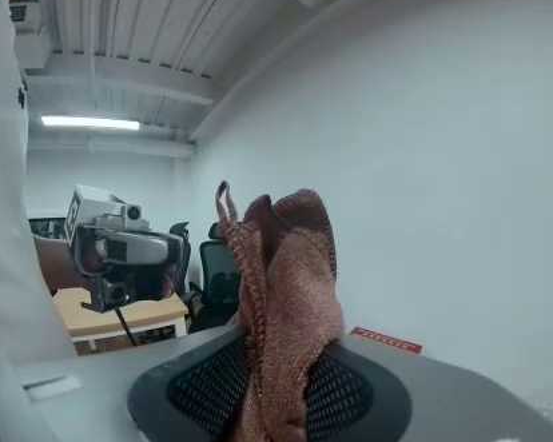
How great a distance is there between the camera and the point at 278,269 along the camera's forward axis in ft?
0.32

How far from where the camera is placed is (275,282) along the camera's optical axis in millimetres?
96

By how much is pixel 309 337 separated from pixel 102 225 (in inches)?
9.24

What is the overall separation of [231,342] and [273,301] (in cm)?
2.8

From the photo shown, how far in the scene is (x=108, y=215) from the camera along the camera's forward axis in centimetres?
19.4

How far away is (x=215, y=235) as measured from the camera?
1.59 meters

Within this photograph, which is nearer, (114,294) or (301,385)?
(301,385)

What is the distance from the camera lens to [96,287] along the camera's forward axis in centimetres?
17.5

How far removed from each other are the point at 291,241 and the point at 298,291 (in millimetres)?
25

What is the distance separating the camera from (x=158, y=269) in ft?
0.63

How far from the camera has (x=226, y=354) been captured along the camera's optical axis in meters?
0.08

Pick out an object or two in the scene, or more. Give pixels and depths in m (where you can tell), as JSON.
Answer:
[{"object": "red strip", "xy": [388, 339]}, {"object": "brown knitted cloth", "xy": [273, 310], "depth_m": 0.092}]

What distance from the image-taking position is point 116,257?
16.7 cm

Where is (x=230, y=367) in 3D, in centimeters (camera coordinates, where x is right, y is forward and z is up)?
(-2.1, 7.8, -6.7)

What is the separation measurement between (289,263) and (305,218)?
0.089 feet

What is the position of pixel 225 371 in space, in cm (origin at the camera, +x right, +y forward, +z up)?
(-2.3, 7.5, -6.7)
